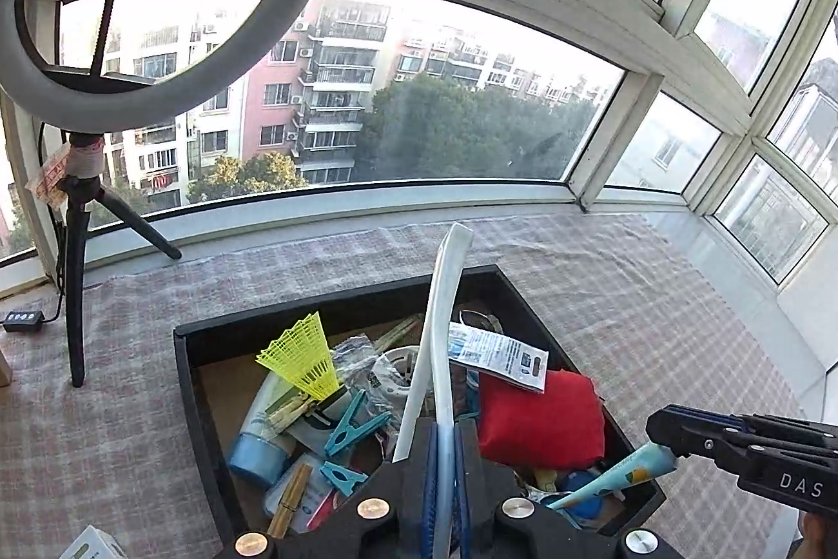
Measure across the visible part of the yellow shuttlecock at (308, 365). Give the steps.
Real size ≈ 6.0 cm
Opposite edges: (283, 331), (331, 395)
Size in the image = √((331 − 283)² + (395 − 331)²) = 80 px
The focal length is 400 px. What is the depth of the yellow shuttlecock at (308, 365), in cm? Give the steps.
Depth = focal length × real size ÷ size in the image = 400 × 6.0 ÷ 80 = 30.0 cm
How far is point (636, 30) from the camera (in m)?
0.421
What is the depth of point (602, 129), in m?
0.666
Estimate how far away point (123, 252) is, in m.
0.339
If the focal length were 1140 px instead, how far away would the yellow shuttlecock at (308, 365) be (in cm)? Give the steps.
Depth = focal length × real size ÷ size in the image = 1140 × 6.0 ÷ 80 = 85.5 cm
